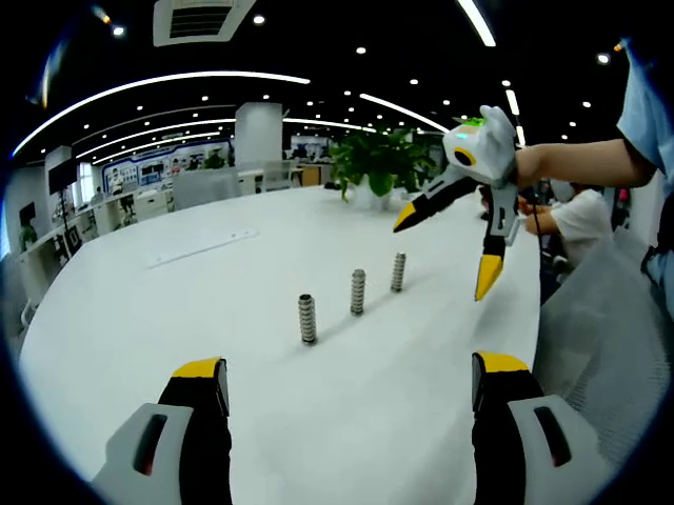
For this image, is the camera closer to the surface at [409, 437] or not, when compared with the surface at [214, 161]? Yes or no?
Yes
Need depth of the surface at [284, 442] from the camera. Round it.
Close to 12cm.
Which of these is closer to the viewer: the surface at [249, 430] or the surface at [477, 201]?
Going with the surface at [249, 430].
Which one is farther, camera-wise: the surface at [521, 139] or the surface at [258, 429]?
The more distant is the surface at [521, 139].
